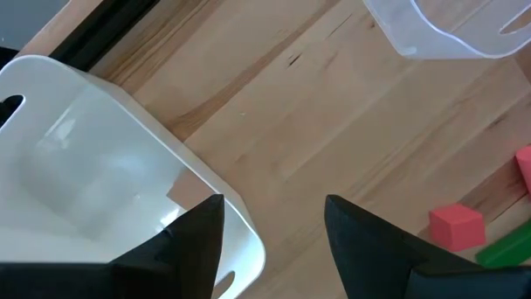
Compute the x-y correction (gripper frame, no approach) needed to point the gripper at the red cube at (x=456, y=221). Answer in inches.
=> The alignment correction needed for the red cube at (x=456, y=221) in the gripper's own frame is 6.9 inches to the right and 3.3 inches down.
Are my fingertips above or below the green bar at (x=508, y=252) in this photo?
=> The fingertips appear above the green bar at (x=508, y=252) in the photo.
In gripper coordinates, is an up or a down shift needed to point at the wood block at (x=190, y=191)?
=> In the end effector's frame, the vertical direction toward the wood block at (x=190, y=191) is down.
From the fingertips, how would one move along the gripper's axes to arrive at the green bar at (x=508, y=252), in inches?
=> 9.7 inches to the right, 5.0 inches down and 5.4 inches forward, relative to the hand.
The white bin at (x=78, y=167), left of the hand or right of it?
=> Looks like left.
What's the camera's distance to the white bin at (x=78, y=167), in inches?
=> Roughly 9.8 inches from the viewpoint.
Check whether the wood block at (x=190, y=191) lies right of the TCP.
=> No
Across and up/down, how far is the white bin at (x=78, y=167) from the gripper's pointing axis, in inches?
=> The alignment correction needed for the white bin at (x=78, y=167) in the gripper's own frame is 6.5 inches to the left and 1.4 inches down.
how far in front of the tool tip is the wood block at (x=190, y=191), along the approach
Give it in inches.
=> 4.5 inches.
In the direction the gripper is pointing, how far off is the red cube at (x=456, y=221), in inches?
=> 4.9 inches along the approach axis.
